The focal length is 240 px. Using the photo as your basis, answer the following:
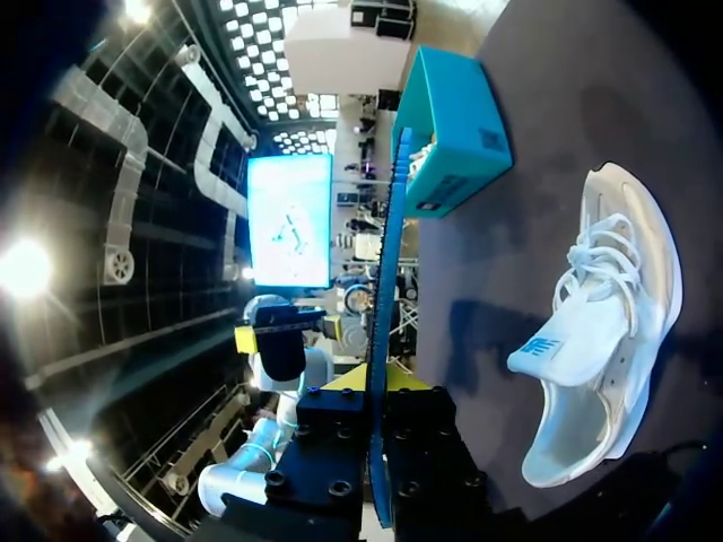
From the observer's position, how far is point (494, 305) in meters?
0.398

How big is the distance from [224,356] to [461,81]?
7.176 metres

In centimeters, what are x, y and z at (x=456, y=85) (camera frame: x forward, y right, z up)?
(30.9, 14.5, 34.9)

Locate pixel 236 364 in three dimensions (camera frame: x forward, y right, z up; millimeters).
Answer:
(5870, -4190, -2581)

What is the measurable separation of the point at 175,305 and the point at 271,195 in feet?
14.866

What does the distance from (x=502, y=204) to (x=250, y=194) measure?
1668mm

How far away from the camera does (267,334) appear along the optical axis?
28.7 cm

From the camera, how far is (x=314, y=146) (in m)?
6.206

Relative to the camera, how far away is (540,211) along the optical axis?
26.9cm

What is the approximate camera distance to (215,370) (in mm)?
4942

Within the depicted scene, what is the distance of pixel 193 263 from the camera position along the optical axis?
14.421ft

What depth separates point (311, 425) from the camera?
7.0 centimetres

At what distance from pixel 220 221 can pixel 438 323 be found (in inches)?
253.96

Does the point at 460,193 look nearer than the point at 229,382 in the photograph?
Yes

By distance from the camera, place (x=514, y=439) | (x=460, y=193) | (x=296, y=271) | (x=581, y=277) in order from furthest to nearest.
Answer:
(x=296, y=271) > (x=460, y=193) > (x=514, y=439) > (x=581, y=277)

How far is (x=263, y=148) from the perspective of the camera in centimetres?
604.5

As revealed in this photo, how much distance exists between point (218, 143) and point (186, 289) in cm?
379.9

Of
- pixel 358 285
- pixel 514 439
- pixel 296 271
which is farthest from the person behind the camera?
pixel 358 285

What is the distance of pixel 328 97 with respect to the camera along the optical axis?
494.2 centimetres

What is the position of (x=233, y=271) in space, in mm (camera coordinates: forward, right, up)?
(5852, -4065, 172)

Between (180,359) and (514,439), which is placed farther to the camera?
(180,359)

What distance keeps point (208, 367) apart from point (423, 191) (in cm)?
665.1
